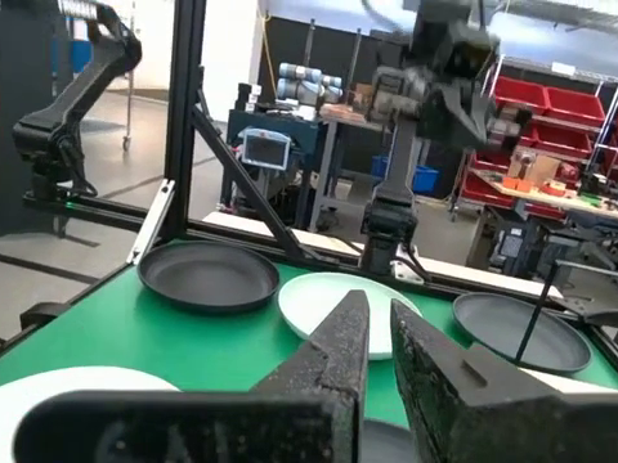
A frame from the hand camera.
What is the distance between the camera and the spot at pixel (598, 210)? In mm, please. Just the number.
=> 2476
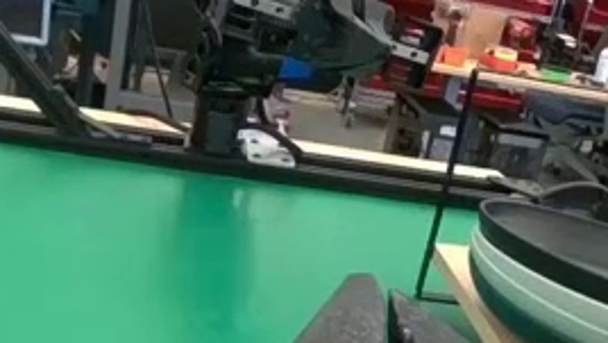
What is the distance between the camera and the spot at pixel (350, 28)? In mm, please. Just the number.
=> 524
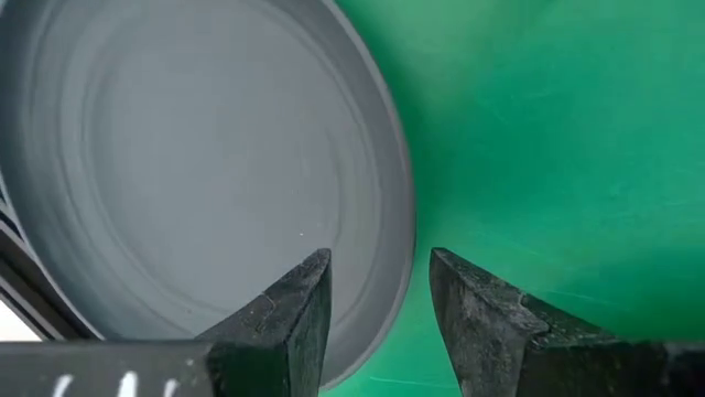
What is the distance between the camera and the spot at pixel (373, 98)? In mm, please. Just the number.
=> 128
